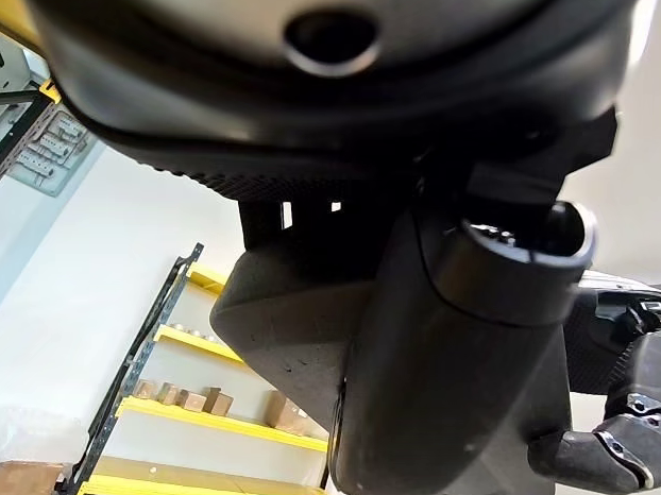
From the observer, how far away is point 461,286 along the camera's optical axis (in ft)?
0.232

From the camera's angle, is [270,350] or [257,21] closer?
[257,21]

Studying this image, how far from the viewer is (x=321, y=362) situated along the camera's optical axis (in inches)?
4.94

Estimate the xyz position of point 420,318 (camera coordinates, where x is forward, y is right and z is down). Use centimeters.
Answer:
(7.8, 2.2, 1.7)

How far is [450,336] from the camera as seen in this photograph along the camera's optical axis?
0.077m

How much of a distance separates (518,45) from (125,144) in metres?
0.079

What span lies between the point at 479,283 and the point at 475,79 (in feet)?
0.131

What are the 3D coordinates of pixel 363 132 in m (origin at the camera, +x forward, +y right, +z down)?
(0.062, 0.006, -0.022)

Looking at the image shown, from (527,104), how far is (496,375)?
0.064 meters

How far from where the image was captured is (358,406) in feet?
0.335

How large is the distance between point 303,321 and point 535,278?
75 mm

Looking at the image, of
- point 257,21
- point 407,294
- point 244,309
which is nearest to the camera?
point 257,21

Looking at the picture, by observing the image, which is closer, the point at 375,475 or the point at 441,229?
the point at 441,229

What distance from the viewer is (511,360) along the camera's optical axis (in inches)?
3.10

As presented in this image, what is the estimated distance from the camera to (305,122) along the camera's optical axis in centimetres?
6.1

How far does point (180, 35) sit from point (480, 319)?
8.1 cm

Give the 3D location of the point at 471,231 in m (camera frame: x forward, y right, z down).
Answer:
(0.067, 0.030, -0.003)

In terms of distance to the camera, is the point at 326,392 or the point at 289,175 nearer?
the point at 289,175

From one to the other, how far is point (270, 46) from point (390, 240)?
0.049 metres

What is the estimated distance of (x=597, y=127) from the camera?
6.4 centimetres

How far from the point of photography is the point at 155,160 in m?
0.077

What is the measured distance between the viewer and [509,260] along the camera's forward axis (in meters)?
0.066

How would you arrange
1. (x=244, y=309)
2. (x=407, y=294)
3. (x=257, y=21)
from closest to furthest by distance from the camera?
(x=257, y=21) → (x=407, y=294) → (x=244, y=309)
